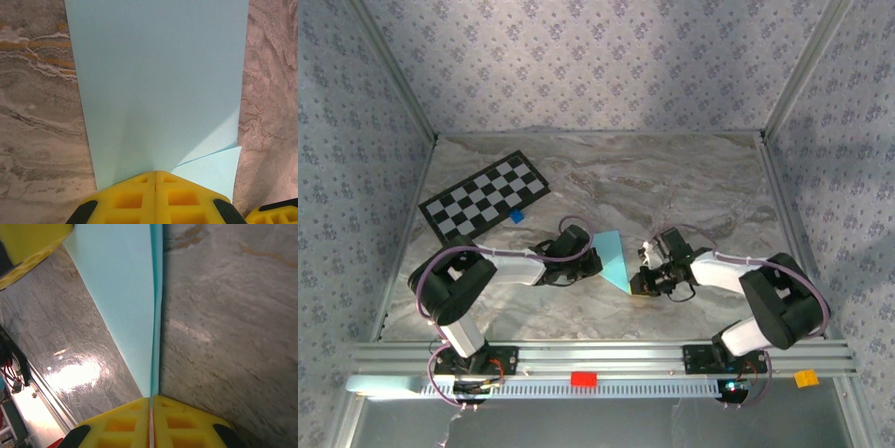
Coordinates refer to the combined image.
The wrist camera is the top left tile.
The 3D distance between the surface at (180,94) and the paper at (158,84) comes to 16 millimeters.
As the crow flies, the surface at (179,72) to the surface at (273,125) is 138 millimeters.
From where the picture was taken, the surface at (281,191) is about 220 millimeters away.
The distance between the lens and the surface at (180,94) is 98 millimeters.
